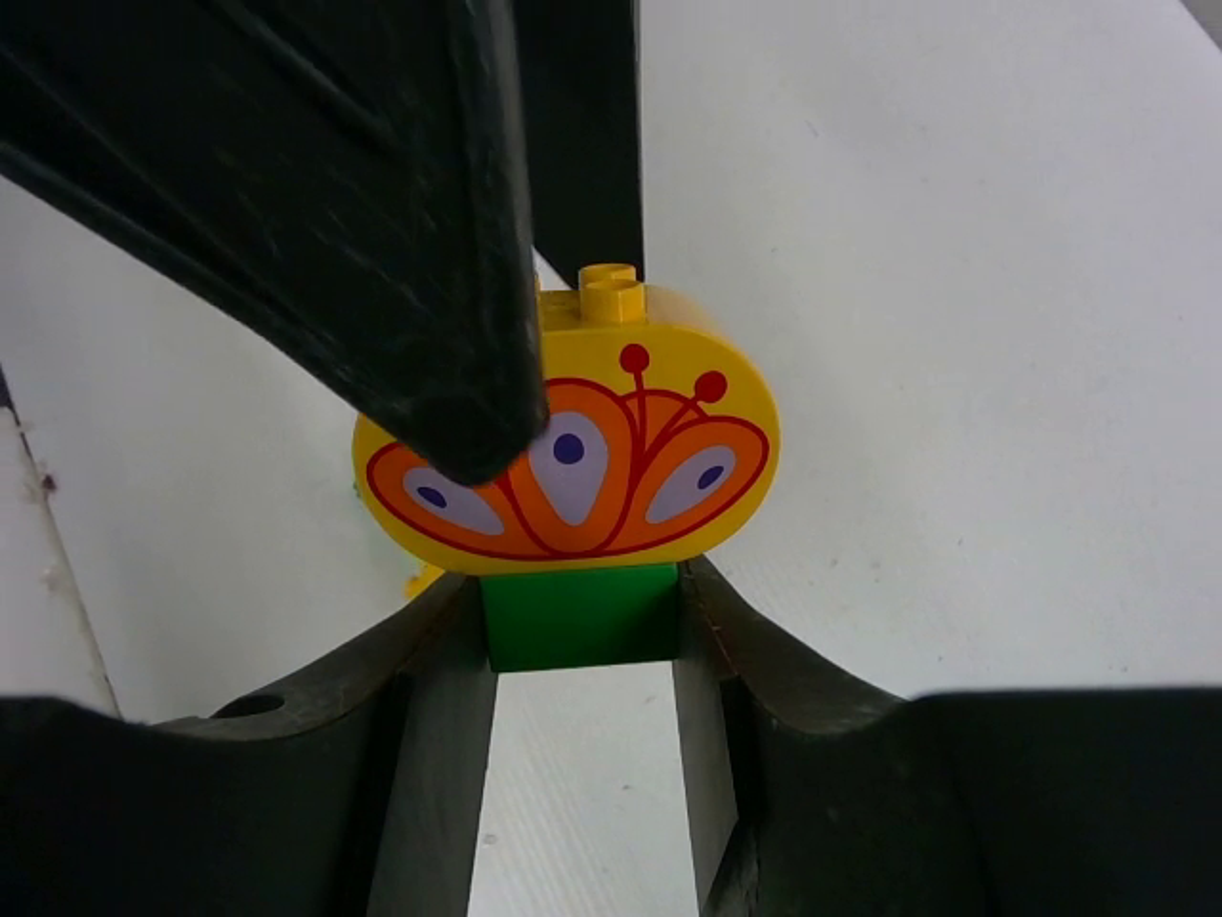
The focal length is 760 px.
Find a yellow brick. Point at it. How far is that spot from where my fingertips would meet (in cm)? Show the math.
Where the fingertips would meet: at (588, 561), depth ≈ 14.9 cm
Yellow brick: at (611, 459), depth ≈ 11.1 cm
Forward = object depth - fingertip depth = 11.1 - 14.9 = -3.8 cm
Right of the fingertips ≈ 0.5 cm
Down from the fingertips ≈ -2.0 cm
Distance = sqrt(forward^2 + right^2 + down^2) = sqrt((-3.8)^2 + 0.5^2 + (-2.0)^2) = 4.3 cm
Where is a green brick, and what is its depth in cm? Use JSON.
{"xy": [579, 627], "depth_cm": 12.6}
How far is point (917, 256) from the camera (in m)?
0.399
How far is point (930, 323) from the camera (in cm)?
38.9
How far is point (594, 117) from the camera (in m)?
0.154
